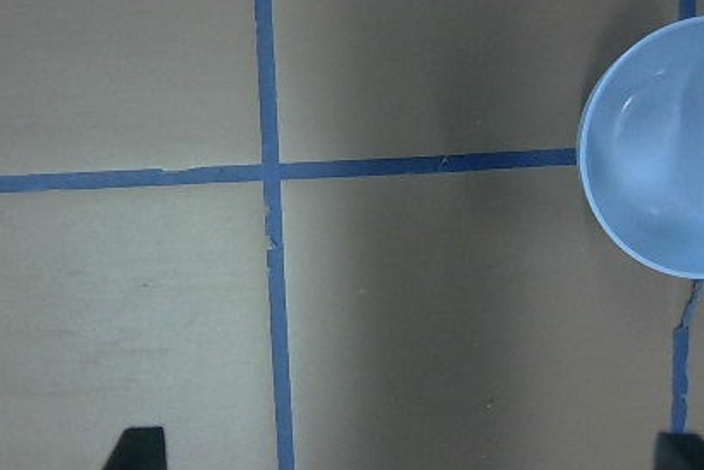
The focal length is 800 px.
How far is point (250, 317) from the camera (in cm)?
48.3
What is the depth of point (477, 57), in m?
0.46
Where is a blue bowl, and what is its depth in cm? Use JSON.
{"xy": [701, 212], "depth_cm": 45.3}
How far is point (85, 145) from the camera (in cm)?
47.0
